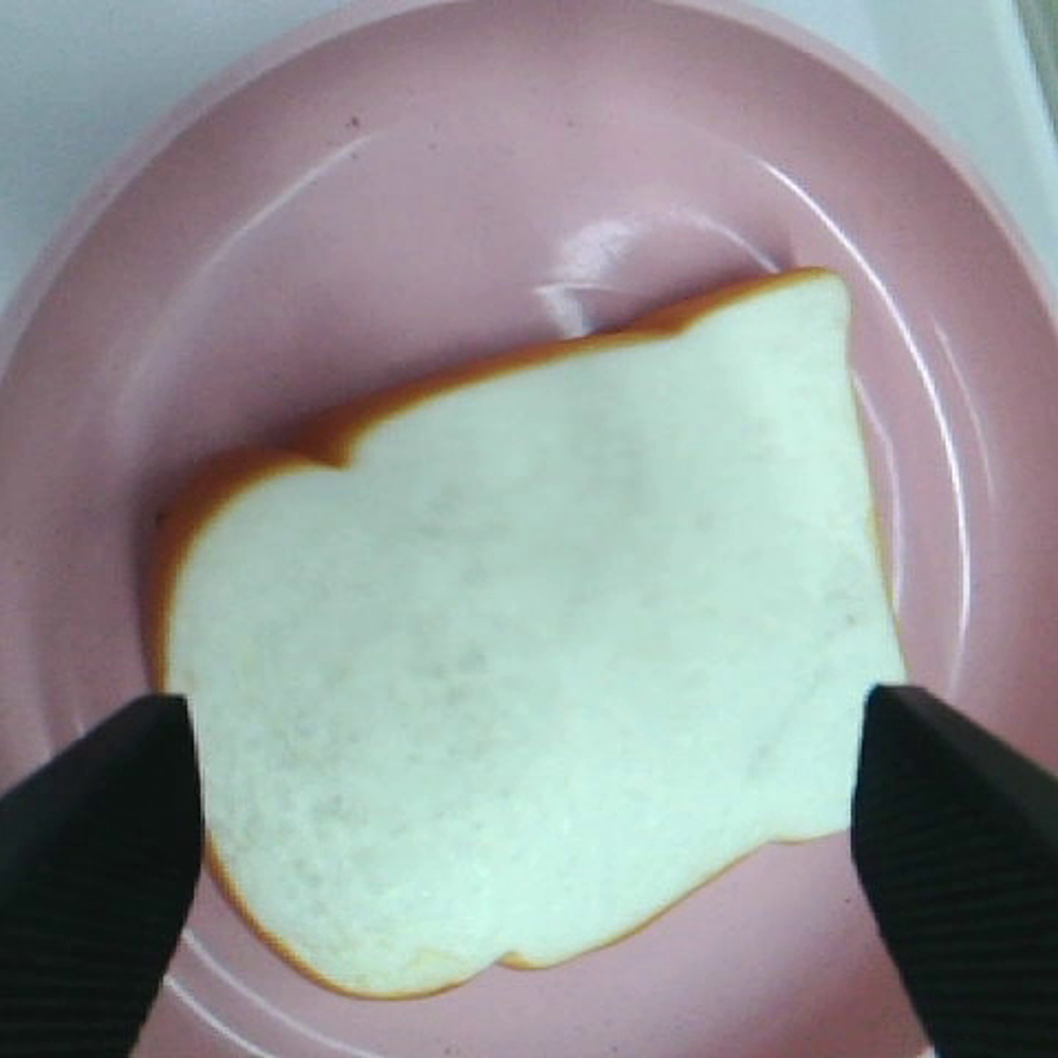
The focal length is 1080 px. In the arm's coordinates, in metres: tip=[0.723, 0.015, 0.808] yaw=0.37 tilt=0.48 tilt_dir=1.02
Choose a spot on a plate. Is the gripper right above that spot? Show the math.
Plate: at (413, 188)
Going straight down, the gripper lands at: (392, 661)
Error right in the picture ≈ 0.010 m
Error up in the picture ≈ 0.076 m
Picture right, in the arm's axes = (cos(yaw), sin(yaw)) = (cos(0.37), sin(0.37)) = (0.932, 0.362)
Picture up, in the arm's axes = (-sin(yaw), cos(yaw)) = (-0.362, 0.932)
Move = error right × picture right + error up × picture up = 0.010 × (0.932, 0.362) + 0.076 × (-0.362, 0.932) = (-0.018, 0.074) m
Target = tip + move = (0.723, 0.015) + (-0.018, 0.074) = (0.705, 0.089) m
Length of the move = √((-0.018)² + 0.074²) = 0.076 m
Lined up (within 0.02 m)? 0.076 ≥ 0.02, so no
